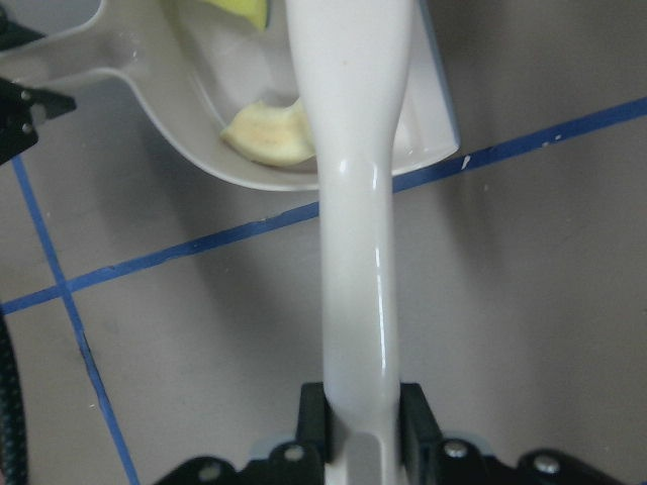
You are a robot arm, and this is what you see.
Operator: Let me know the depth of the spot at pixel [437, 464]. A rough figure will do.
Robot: 11 cm
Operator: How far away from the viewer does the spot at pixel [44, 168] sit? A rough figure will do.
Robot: 36 cm
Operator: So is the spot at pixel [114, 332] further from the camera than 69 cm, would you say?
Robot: Nope
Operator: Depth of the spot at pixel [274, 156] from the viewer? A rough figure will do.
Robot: 29 cm
